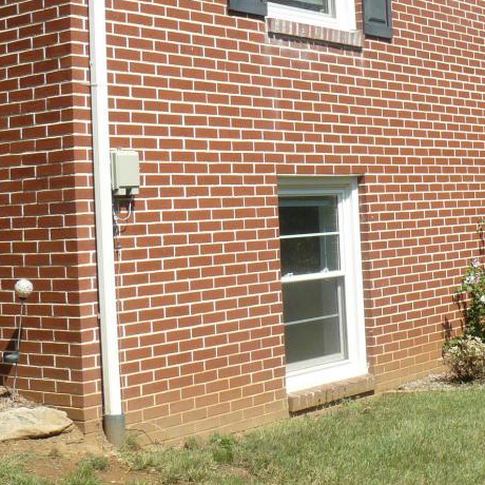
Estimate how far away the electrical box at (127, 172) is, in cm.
600.0
